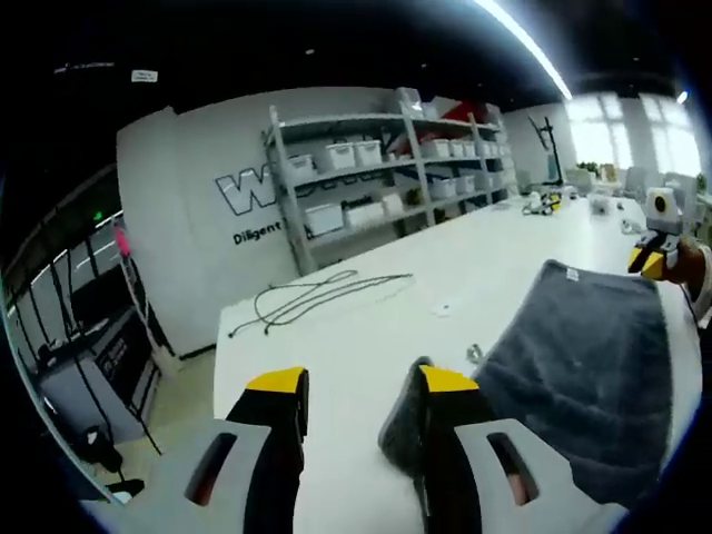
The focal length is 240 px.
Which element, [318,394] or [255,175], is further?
[255,175]

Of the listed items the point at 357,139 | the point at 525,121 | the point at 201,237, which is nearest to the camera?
the point at 201,237

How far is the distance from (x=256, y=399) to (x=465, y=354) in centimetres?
32.4

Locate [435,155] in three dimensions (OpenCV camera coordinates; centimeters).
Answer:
(99.2, -140.9, 270.2)

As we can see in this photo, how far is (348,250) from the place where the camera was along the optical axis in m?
2.831

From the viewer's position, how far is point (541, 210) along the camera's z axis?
0.945 metres

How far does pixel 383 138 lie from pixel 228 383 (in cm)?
324.5

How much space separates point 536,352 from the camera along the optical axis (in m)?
0.249

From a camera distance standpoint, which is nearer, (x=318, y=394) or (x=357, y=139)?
(x=318, y=394)

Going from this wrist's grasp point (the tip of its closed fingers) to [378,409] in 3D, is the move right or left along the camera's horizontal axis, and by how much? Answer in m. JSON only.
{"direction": "right", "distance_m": 0.028}

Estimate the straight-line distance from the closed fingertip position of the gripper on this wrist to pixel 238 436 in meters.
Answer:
0.080

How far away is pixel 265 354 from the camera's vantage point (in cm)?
44.2

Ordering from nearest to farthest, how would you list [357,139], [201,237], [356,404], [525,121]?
[356,404], [201,237], [357,139], [525,121]

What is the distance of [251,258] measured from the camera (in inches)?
92.95

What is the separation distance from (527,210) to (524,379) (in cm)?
118.6

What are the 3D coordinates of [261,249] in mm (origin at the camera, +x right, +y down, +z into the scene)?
(-1061, -153, 2406)

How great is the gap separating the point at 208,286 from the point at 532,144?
6.740 metres

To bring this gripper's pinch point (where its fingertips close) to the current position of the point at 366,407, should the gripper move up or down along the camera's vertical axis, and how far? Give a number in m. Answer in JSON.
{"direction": "down", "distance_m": 0.140}

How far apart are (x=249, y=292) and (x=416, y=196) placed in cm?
248.5

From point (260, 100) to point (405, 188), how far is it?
227.5 cm

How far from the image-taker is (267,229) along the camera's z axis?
241.0cm

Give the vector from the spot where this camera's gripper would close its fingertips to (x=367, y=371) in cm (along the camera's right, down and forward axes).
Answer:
(1.6, 11.8, 21.7)

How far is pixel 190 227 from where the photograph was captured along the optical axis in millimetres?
1873

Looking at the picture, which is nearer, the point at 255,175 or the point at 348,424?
the point at 348,424

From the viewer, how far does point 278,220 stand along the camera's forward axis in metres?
2.454

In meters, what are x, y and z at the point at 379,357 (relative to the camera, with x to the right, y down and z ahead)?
(0.034, 0.155, 0.366)

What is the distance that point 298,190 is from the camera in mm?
2511
